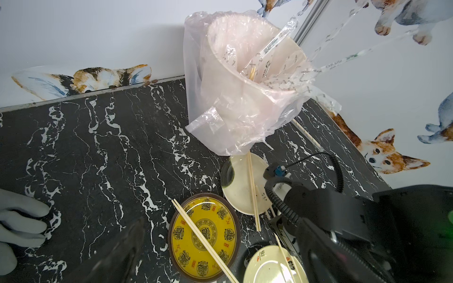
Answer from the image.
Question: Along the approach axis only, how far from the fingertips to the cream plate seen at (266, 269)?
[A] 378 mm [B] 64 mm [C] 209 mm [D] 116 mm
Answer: [D]

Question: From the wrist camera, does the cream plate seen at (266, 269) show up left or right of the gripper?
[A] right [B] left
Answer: [A]

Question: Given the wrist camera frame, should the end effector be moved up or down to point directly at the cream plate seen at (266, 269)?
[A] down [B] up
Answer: [A]

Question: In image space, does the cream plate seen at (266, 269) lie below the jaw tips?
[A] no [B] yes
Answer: [B]

